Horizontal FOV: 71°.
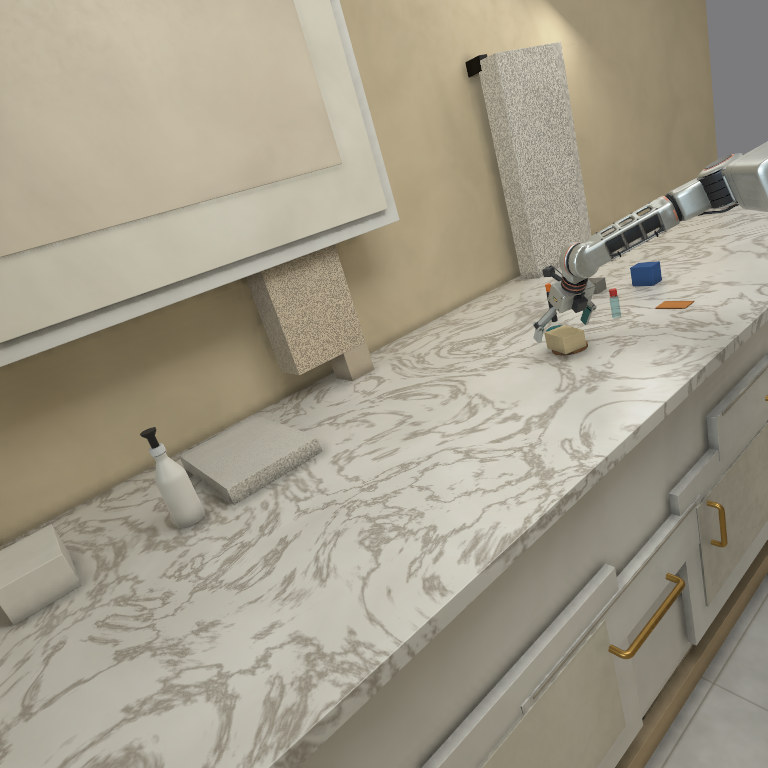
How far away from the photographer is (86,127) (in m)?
1.247

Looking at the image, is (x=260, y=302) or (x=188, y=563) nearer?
(x=188, y=563)

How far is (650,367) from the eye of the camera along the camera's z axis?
129.8 centimetres

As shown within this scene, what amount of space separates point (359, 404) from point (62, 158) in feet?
3.170

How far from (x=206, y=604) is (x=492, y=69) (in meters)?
2.188

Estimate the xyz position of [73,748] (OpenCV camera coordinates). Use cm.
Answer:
(-42.9, 50.4, 74.3)

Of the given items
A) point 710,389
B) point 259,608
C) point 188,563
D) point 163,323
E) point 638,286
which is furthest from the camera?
point 638,286

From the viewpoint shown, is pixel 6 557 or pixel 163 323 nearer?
pixel 6 557

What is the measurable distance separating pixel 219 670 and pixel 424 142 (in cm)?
199.5

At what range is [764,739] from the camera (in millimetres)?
1306

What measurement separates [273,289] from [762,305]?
1.371 m

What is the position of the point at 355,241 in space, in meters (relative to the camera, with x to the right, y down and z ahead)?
(-0.107, -0.534, 2.015)

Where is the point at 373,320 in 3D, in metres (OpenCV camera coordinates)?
(-0.041, -0.248, 2.102)

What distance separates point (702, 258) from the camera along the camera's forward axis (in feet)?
6.528

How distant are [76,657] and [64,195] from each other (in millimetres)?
977

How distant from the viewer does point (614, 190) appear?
2999 mm

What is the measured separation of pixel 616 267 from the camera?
2.222m

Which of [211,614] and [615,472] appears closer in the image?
[211,614]

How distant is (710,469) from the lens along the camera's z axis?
1361mm

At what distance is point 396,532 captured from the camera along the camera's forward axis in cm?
98.4

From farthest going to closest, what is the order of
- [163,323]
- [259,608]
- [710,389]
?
1. [163,323]
2. [710,389]
3. [259,608]

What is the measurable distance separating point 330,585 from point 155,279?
3.000 ft

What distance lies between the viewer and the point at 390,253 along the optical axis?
83.39 inches
